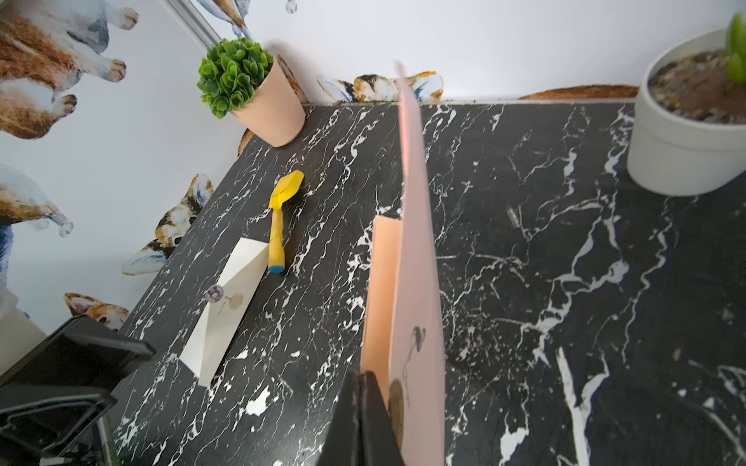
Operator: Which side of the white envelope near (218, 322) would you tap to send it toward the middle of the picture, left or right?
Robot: left
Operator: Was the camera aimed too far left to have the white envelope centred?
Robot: no
